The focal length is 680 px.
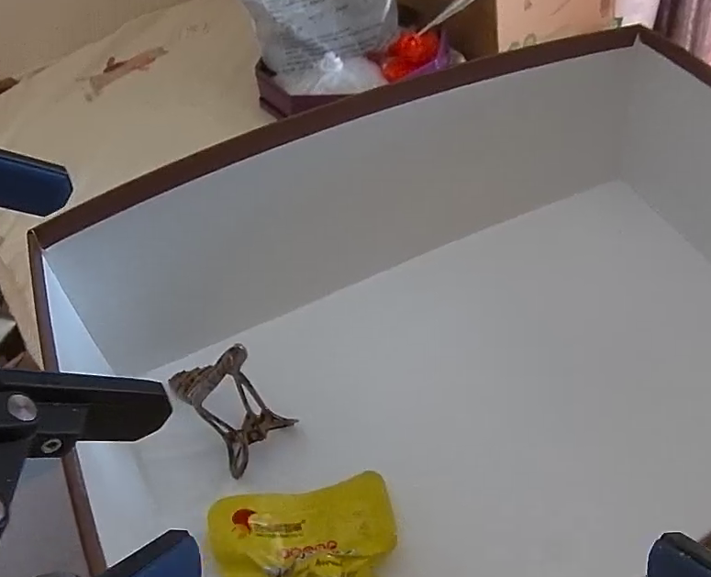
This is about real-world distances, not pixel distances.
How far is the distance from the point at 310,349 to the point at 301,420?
0.145 ft

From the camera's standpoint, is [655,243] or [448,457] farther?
[655,243]

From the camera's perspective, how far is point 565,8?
1.175 metres

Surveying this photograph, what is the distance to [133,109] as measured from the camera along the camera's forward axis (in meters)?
1.189

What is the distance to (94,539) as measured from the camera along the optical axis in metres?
0.189

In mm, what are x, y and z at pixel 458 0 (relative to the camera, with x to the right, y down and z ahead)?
(155, -469, 1034)

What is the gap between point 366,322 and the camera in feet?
1.198

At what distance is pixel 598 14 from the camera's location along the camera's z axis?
4.101 ft

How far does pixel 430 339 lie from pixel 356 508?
102mm

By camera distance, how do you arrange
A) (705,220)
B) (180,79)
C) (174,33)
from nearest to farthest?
(705,220) < (180,79) < (174,33)

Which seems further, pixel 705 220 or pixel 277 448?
pixel 705 220

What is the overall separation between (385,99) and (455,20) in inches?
34.21

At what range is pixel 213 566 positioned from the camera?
0.278m

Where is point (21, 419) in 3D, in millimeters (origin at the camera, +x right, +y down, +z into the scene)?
(-68, 25, 126)

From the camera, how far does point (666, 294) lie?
34.9 cm

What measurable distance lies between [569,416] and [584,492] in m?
0.041

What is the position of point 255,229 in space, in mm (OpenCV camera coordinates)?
(-50, -30, 339)

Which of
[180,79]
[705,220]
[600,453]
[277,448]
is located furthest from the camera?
[180,79]

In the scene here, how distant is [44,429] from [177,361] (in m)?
0.229

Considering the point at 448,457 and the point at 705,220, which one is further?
the point at 705,220

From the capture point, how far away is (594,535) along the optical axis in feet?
0.862

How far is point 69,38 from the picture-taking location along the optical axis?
1.436 m

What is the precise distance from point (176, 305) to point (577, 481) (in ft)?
0.700
